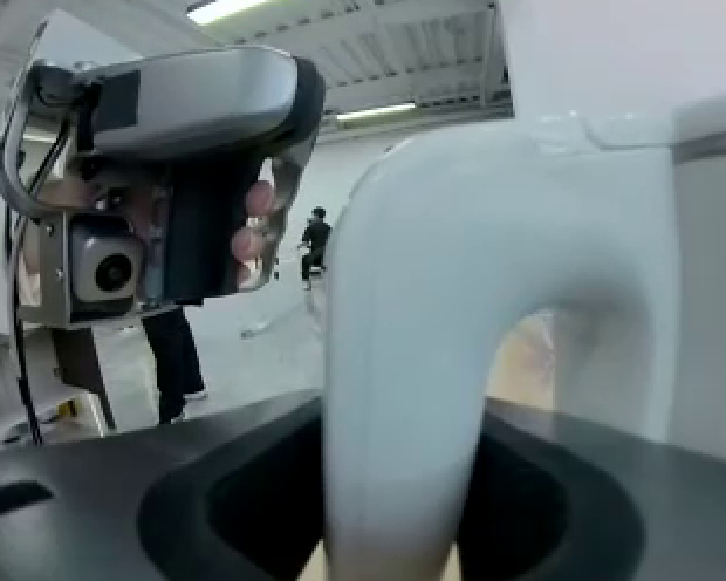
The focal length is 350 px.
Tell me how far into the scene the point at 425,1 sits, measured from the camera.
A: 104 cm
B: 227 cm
B
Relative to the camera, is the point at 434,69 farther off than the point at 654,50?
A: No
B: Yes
B
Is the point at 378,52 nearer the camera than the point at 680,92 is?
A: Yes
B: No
B
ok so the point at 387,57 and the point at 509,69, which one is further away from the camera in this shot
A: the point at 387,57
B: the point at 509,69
A
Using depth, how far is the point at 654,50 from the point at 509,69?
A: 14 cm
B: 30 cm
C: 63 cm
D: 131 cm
D
